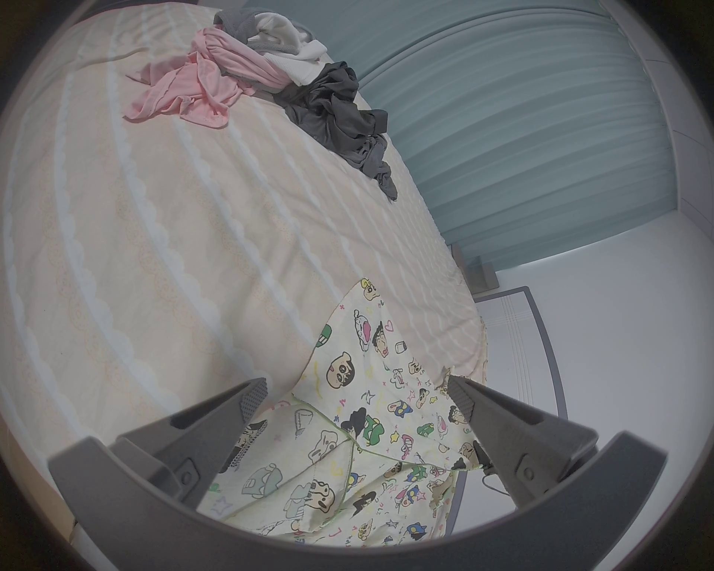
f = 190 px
If I'm looking through this camera, how far away is pixel [484, 273]?
Answer:
About 131.0 centimeters.
Depth estimate for pixel [370, 308], please.
Answer:
About 32.2 centimeters.
How far away from the viewer does pixel [454, 144] sit?
Answer:
About 97.6 centimeters.
Depth to pixel [518, 216], please.
Answer:
About 110.7 centimeters.
the depth at pixel [195, 330]?
Answer:
About 13.3 centimeters.
Tell me how far it is between pixel [346, 462] and pixel [518, 216].
Answer:
About 168.9 centimeters.
Looking at this photo, what's the depth of pixel [319, 372]?
Answer:
About 21.5 centimeters.
